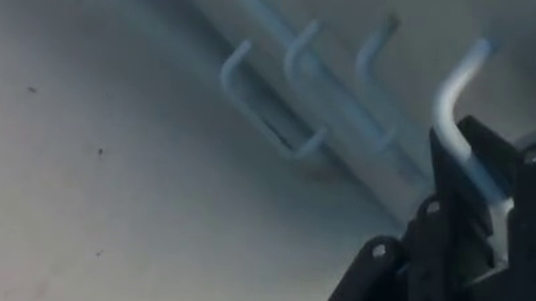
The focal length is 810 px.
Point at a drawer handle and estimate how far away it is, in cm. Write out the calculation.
Position in the image: (261, 105)
Edges: (228, 58), (312, 154)
Size in the image = √((312 - 228)² + (154 - 58)²) = 128 px
True size ≈ 7.4 cm
Depth = focal length × true size / size in the image = 810 × 7.4 / 128 = 46.8 cm
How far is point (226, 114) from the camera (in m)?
0.491
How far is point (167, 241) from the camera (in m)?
0.493
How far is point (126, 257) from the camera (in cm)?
48.4
